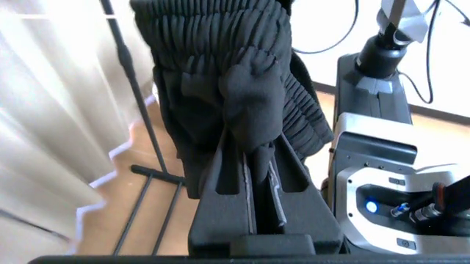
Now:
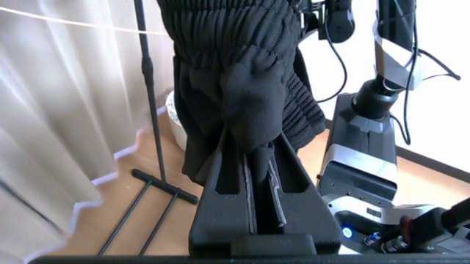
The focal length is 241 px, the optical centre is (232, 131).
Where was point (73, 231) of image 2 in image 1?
[80, 237]
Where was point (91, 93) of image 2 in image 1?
[70, 96]
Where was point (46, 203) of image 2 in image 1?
[47, 216]
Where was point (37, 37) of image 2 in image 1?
out of view
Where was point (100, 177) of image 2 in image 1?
[98, 178]
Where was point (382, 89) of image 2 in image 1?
[392, 44]
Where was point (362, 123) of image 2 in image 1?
[370, 85]
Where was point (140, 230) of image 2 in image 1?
[150, 225]
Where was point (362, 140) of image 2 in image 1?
[372, 103]
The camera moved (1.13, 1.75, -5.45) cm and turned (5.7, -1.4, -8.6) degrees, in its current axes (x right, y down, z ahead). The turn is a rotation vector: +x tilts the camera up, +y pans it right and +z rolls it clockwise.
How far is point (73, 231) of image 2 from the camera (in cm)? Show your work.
In image 1: (80, 237)
Lens distortion: small
Without the rotation = (80, 237) rotated by (-5.7, 1.4, 8.6) degrees = (65, 240)
Parallax in y = 240 − 231 = 9 px, too small to triangulate
Estimated depth ≈ 111.2 cm
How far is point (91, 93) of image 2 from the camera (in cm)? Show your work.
In image 1: (70, 96)
Lens distortion: small
Without the rotation = (70, 96) rotated by (-5.7, 1.4, 8.6) degrees = (86, 98)
Parallax in x = 86 − 91 = -5 px, too small to triangulate
Estimated depth ≈ 91.7 cm
